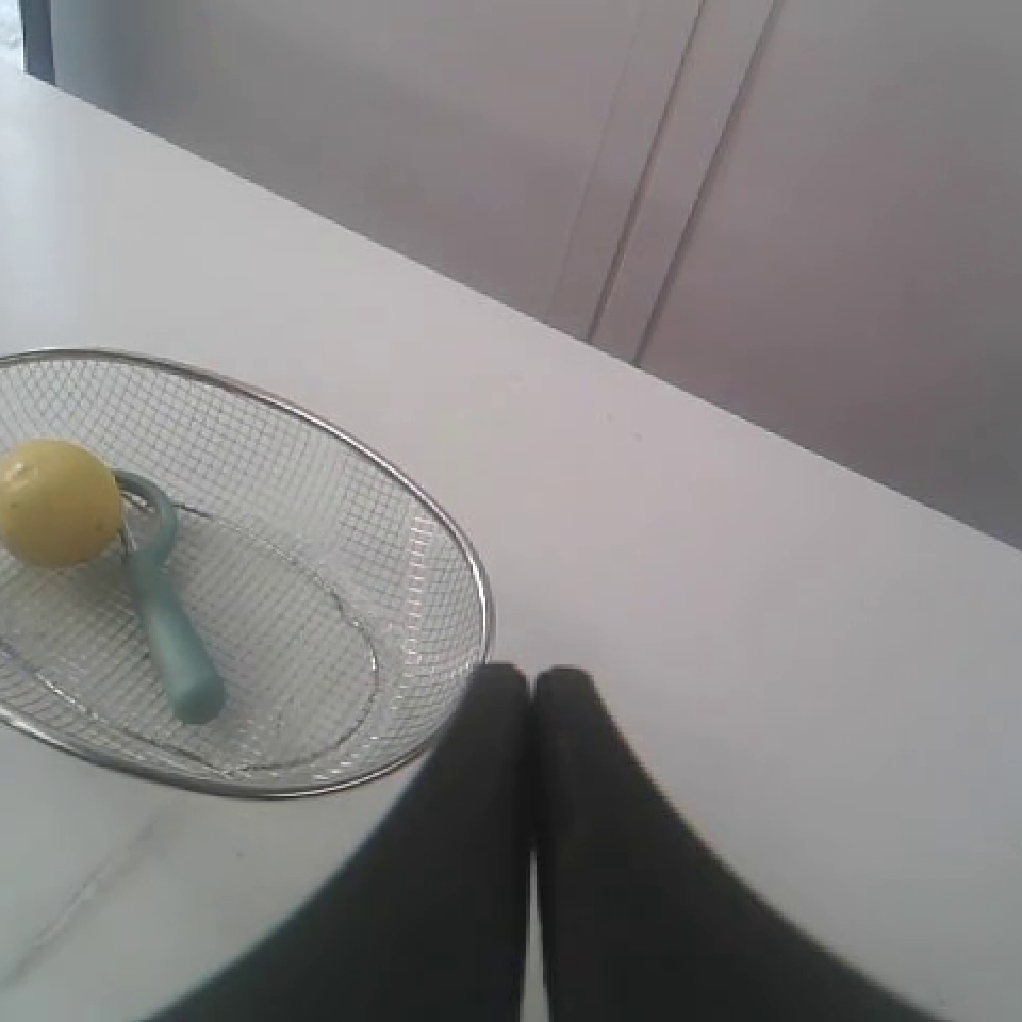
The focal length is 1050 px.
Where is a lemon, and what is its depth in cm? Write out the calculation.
Location: (54, 509)
Edge pixels: (55, 439), (55, 567)
Size in pixels = 567 - 439 = 128 px
Actual size ≈ 6.0 cm
Depth = focal length * actual size / size in pixels = 1050 * 6.0 / 128 = 49.2 cm
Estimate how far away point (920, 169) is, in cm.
103.5
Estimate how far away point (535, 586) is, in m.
0.594
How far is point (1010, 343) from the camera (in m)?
1.098
